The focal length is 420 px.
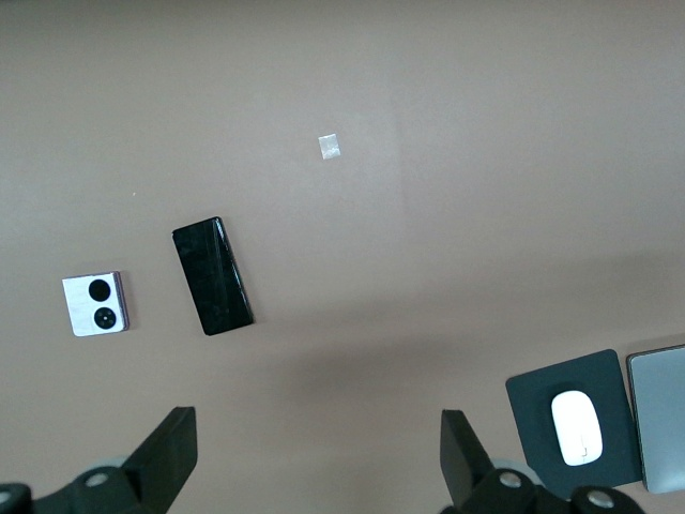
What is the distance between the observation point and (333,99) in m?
0.55

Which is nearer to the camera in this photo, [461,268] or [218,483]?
[461,268]

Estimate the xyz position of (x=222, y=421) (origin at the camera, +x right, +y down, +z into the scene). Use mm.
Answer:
(-182, 235, 607)

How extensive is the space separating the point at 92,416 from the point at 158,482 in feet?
1.99

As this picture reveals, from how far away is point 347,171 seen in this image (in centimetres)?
56.2

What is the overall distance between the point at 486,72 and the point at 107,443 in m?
0.76

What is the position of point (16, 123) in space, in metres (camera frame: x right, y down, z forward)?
(-0.451, -0.189, 0.564)

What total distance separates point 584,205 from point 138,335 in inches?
25.66

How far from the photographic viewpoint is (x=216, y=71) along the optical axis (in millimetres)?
550

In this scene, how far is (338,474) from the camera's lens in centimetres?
61.2

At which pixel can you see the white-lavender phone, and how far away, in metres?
[97, 305], 0.575 metres

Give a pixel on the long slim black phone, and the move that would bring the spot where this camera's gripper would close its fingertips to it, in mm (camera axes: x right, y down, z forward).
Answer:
(212, 274), offset (-175, -44, 411)

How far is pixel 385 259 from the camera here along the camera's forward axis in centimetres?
57.5

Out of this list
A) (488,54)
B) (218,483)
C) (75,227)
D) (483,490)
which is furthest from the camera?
(218,483)

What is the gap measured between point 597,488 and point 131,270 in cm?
61.0

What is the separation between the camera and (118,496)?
0.10 metres

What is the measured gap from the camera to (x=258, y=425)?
1.989 ft

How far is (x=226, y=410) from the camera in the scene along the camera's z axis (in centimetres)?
60.5

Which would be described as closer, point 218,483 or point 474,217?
point 474,217
